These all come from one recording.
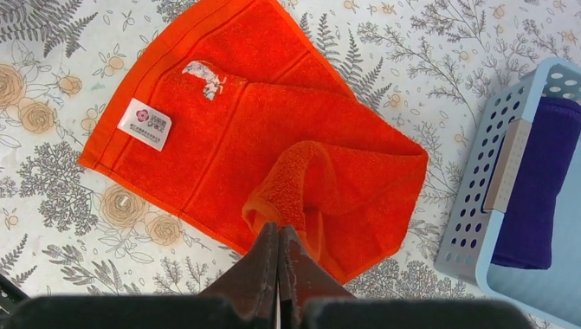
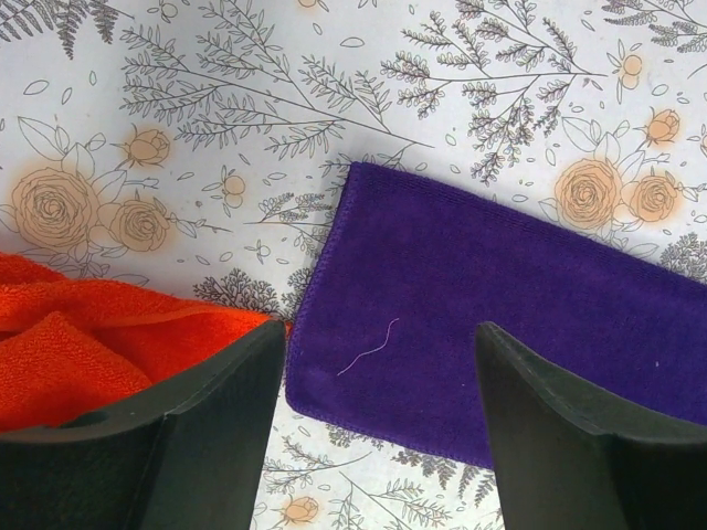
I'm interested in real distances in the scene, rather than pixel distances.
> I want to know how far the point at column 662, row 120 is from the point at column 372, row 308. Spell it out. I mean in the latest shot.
nineteen centimetres
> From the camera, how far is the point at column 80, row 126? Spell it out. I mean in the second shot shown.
twenty-four centimetres
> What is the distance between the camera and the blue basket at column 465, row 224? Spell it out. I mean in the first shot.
thirty-four centimetres
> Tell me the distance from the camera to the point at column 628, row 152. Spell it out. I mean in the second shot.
twenty-five centimetres
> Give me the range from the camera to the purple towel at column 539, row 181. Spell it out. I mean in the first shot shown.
thirty-two centimetres
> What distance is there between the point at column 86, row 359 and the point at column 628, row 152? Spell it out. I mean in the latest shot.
twenty-nine centimetres
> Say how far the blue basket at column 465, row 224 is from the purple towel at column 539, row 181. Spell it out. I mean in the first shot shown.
seven centimetres
